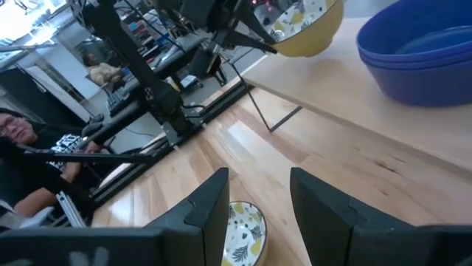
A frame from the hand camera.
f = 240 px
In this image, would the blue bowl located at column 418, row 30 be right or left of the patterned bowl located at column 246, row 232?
right
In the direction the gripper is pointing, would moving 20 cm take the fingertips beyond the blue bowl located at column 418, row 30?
Yes
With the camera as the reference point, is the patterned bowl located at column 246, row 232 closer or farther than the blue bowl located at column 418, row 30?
farther
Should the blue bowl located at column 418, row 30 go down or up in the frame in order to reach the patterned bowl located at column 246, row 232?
down
